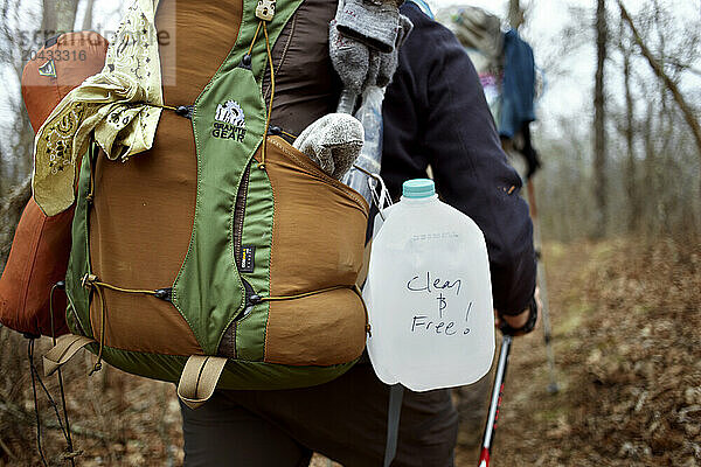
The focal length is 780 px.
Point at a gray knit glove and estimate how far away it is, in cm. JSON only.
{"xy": [348, 60], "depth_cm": 93.6}
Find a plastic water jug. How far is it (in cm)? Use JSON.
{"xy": [429, 293], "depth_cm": 100.7}
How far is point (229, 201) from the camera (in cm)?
89.3
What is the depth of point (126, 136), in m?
0.881
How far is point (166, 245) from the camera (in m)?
0.895
